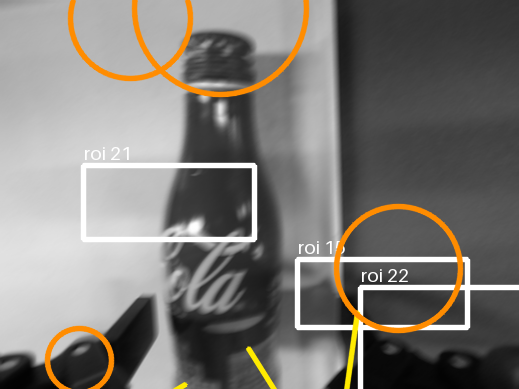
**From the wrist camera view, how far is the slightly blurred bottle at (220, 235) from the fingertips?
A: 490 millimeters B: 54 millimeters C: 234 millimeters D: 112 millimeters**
B

